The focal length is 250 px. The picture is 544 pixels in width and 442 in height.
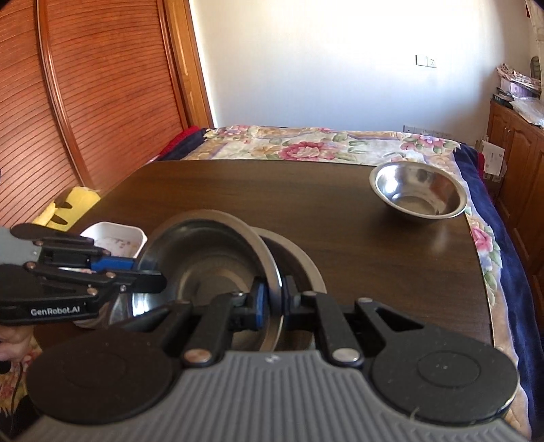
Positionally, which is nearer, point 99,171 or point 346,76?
point 99,171

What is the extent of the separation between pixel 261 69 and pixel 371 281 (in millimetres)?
2098

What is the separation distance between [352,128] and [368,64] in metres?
0.565

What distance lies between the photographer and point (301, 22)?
57.48 inches

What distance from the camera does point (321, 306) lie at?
0.276 feet

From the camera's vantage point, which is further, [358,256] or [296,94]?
[296,94]

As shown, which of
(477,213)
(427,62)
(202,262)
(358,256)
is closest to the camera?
(202,262)

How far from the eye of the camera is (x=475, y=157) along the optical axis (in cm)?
87.8

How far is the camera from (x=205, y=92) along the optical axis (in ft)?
6.787

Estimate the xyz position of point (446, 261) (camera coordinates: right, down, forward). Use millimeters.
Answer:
(185, 42, 220)

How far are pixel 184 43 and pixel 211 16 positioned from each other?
0.349 m

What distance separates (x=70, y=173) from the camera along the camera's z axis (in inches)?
29.01

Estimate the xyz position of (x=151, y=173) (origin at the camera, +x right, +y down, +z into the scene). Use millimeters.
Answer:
(-278, -111, 510)

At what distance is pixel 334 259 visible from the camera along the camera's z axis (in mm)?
252

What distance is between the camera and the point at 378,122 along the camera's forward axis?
1.778 metres

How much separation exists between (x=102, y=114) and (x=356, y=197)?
1050 mm

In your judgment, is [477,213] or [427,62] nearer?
[477,213]

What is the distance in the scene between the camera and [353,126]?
1.878 m

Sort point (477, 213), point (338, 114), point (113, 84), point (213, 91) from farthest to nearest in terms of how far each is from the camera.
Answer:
point (213, 91) → point (338, 114) → point (113, 84) → point (477, 213)

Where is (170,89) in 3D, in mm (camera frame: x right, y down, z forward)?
(-558, -712, 1122)

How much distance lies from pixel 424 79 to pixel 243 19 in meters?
1.519

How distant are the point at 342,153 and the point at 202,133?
794mm

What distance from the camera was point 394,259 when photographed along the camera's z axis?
23.7cm
